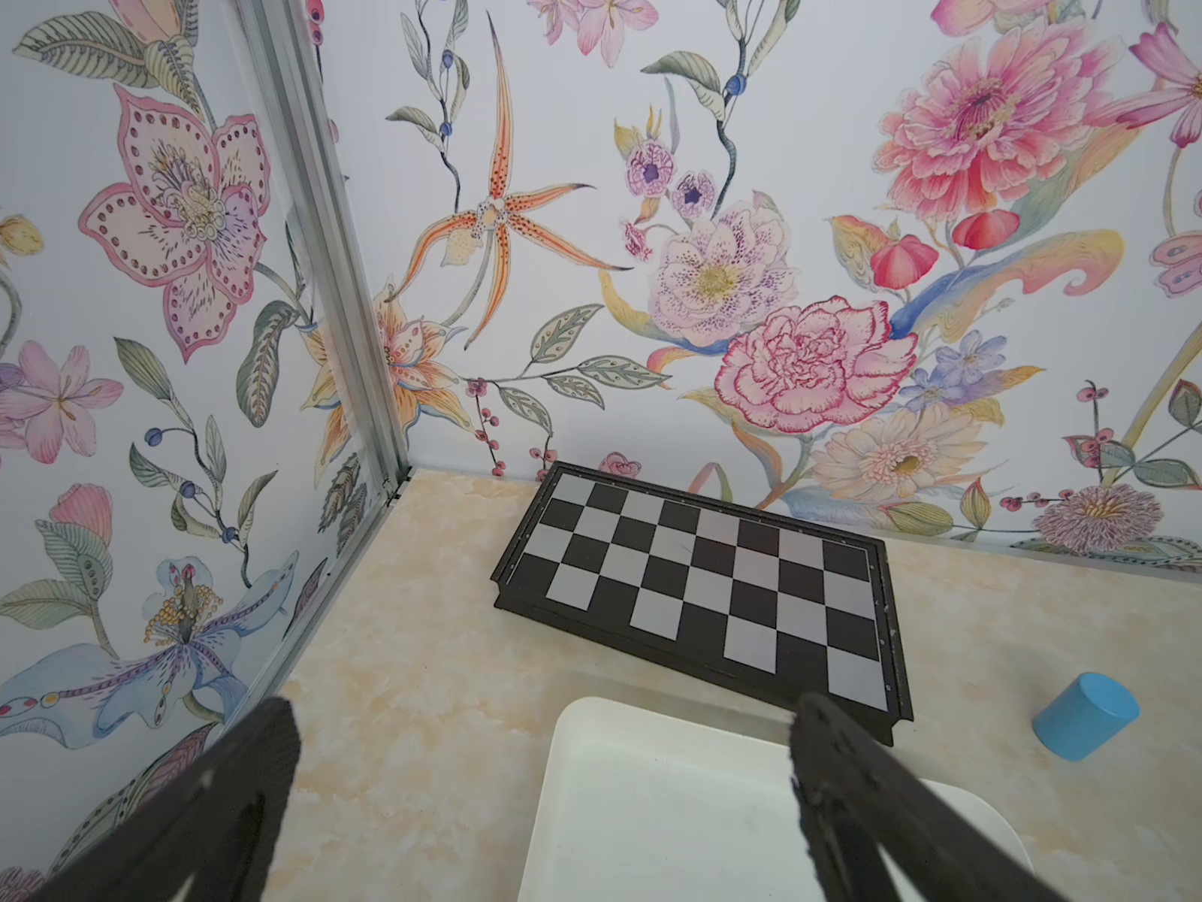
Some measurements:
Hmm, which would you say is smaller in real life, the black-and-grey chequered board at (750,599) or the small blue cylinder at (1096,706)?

The small blue cylinder.

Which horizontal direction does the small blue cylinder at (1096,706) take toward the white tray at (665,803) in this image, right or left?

Left.

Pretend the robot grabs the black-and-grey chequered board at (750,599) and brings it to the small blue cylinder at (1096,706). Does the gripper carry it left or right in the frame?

Right.

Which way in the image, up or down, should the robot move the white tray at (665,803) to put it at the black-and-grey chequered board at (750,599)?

Up.

